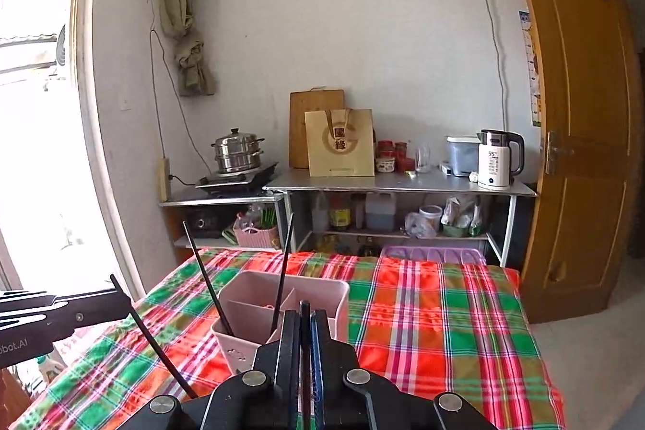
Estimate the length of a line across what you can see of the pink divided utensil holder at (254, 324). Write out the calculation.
Real size: about 17.0 cm
Opposite edges: (213, 330), (348, 290)
Apparent size = sqrt((348 - 213)^2 + (330 - 290)^2) = 141 px
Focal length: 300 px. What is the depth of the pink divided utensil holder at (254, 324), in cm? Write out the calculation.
Depth = focal length * real size / apparent size = 300 * 17.0 / 141 = 36.2 cm
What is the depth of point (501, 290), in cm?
47.5
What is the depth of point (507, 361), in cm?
32.7
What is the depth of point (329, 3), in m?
1.222
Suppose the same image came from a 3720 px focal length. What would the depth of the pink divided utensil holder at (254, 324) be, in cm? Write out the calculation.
Depth = focal length * real size / apparent size = 3720 * 17.0 / 141 = 448.5 cm
